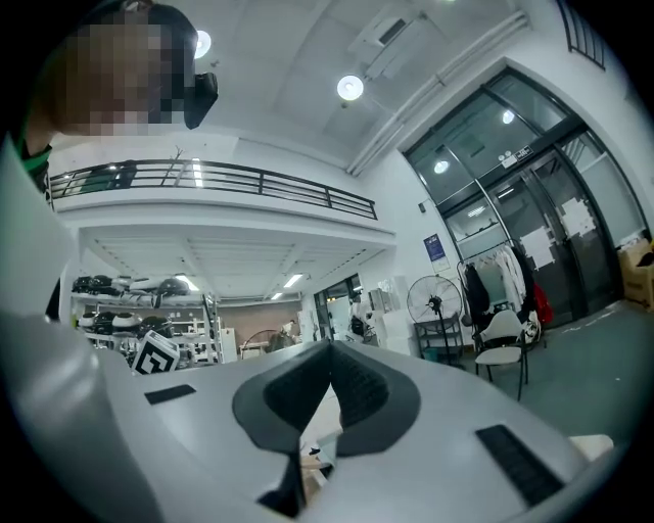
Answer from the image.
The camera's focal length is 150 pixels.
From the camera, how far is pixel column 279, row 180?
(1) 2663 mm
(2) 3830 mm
1
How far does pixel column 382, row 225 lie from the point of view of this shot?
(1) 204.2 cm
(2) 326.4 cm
2
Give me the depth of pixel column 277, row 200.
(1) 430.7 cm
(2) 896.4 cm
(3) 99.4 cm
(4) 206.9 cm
4
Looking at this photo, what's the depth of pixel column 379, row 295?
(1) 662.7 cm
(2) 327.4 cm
2
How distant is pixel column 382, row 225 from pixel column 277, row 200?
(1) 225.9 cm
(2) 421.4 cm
1
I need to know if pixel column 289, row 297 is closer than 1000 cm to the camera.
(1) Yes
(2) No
1
